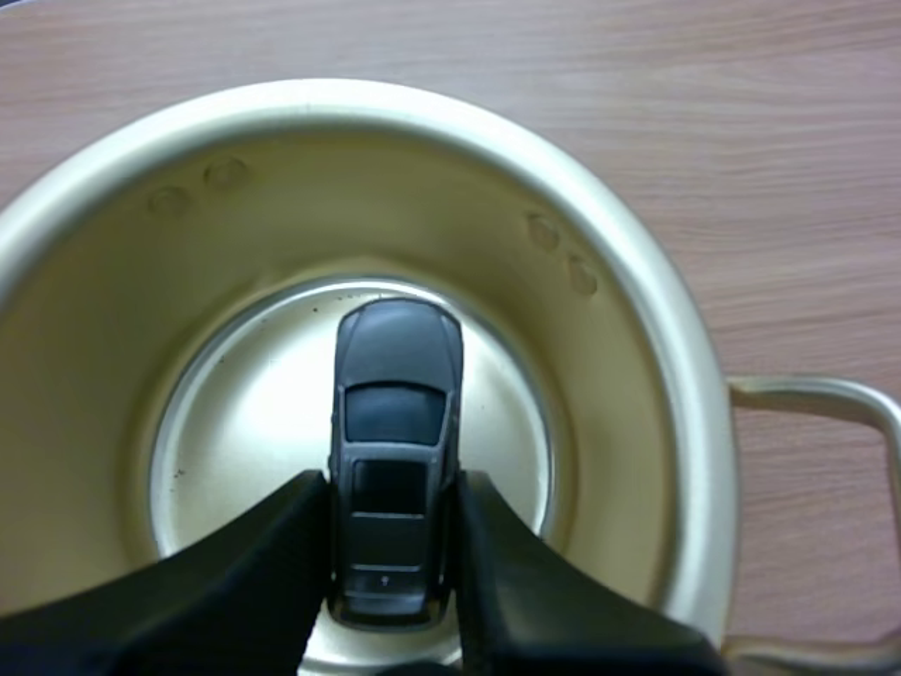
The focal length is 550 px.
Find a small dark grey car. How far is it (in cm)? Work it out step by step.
Pixel: (394, 409)
Edges: (384, 628), (402, 299)
Size in pixels = √((402 − 384)² + (628 − 299)²) = 329 px
Actual size ≈ 6.6 cm
Depth = focal length × actual size / size in pixels = 550 × 6.6 / 329 = 11.0 cm
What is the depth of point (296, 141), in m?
0.130
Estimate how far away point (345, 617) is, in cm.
11.0
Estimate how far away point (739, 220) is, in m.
0.199
